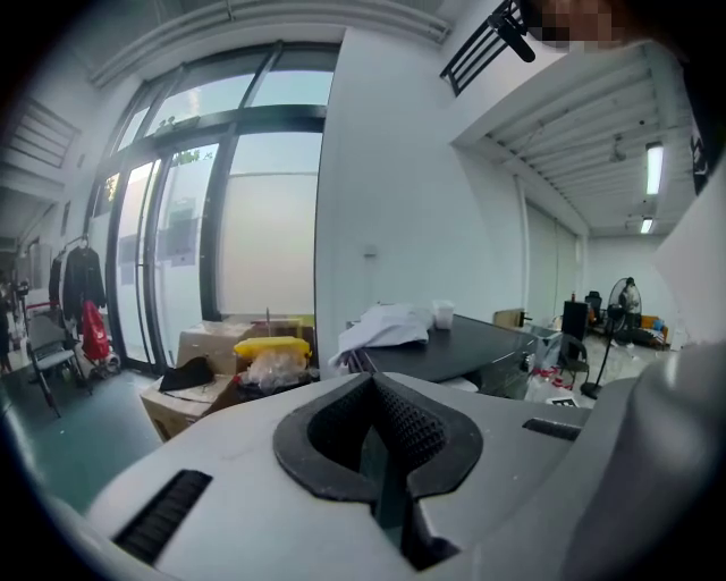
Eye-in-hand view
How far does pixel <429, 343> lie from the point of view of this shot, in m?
approximately 0.493 m
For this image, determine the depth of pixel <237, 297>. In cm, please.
approximately 124.7 cm
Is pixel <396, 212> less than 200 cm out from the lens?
yes
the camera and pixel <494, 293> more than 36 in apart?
yes
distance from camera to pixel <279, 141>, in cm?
approximately 121.5 cm
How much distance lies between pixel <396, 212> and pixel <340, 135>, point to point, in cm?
approximately 74.3 cm
